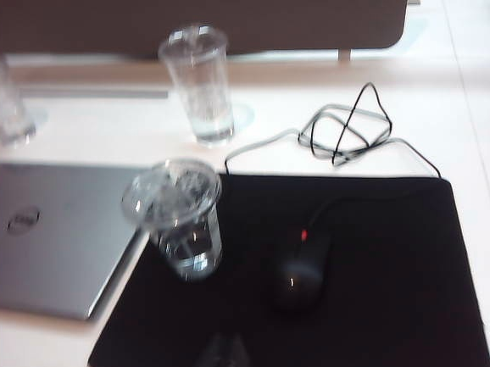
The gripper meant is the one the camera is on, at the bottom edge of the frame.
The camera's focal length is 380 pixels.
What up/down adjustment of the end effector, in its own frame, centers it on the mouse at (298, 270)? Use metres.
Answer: down: 0.176
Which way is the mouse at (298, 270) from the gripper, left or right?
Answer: right
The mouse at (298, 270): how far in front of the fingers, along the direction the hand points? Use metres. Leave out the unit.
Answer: 0.228
